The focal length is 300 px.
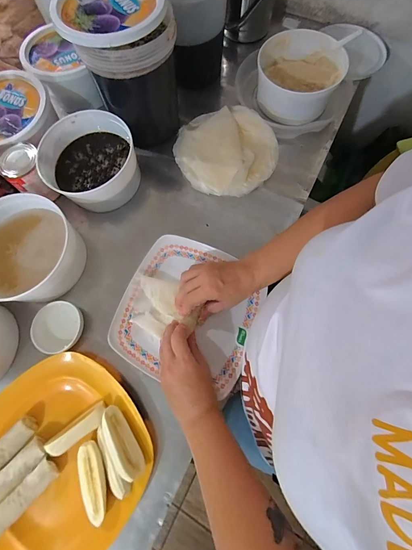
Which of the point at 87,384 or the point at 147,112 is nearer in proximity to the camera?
the point at 87,384

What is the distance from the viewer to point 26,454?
0.474m

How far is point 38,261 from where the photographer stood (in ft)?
1.599

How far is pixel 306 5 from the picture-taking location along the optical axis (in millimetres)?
694

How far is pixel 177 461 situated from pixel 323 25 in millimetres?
1062

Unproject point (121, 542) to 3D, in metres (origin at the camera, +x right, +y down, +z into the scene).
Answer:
(-0.112, 0.338, 0.468)

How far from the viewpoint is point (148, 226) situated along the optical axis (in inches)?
22.78

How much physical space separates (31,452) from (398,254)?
1.749 ft

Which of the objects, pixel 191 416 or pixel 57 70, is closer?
pixel 191 416

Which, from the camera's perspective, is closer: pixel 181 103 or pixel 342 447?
pixel 342 447

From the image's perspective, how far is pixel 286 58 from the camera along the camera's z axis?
1.948 feet

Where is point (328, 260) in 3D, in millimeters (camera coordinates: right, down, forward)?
(104, -18, 257)

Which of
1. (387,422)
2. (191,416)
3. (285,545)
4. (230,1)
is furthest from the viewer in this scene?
(230,1)

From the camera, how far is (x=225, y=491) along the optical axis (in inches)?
14.65

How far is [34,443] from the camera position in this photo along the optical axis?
1.573 ft

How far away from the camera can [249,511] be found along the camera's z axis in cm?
35.2

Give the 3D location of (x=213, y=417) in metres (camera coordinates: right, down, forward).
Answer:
(0.008, 0.174, 0.433)

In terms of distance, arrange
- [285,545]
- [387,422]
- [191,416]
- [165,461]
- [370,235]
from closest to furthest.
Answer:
1. [387,422]
2. [370,235]
3. [285,545]
4. [191,416]
5. [165,461]

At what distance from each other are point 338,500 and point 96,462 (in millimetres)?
369

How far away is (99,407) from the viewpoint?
0.480 metres

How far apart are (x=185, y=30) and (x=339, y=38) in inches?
19.54

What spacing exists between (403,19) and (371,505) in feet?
3.151

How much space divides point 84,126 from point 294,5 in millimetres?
691
